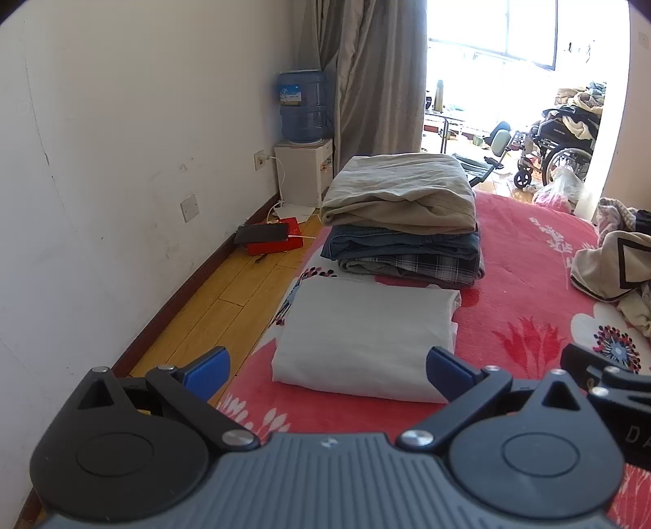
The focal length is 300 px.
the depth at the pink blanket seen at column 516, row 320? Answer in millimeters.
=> 425
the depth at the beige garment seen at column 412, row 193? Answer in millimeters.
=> 411
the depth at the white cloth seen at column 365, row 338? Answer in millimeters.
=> 362
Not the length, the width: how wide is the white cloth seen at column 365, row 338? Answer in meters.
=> 0.215
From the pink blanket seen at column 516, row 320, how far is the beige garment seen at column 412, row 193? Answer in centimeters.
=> 26.6
